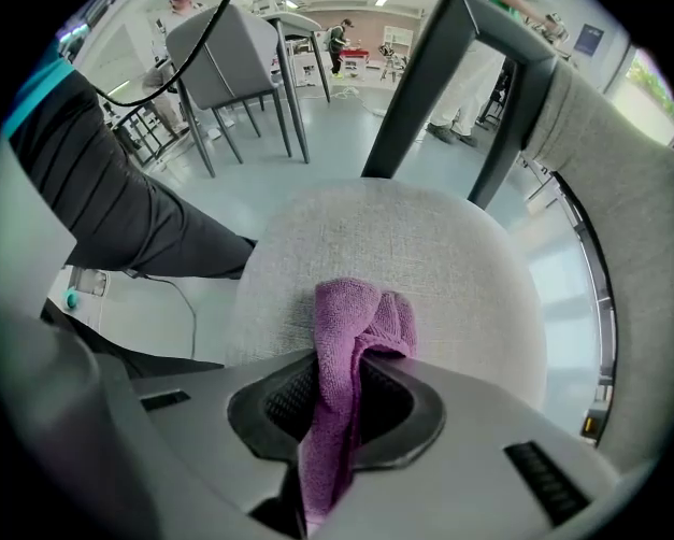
Guess how far the cloth at (355,312) is from the lens. Answer in a sentence. The z-distance from the camera to the cloth at (355,312) is 9.2 centimetres.
Say the depth of point (345,167). Answer in a sentence. Measured from the camera, point (345,167) is 78.9 centimetres away.
Quick one: depth of the seat at (426,243)? Answer in a sentence. Relative to the camera, the seat at (426,243) sits at a depth of 13.5 centimetres.
What's the depth to point (313,222)? Answer in a sentence. Point (313,222) sits 14.0 centimetres from the camera.
Report the depth value at point (397,252). Answer in a sentence. Point (397,252) sits 13.1 centimetres from the camera.
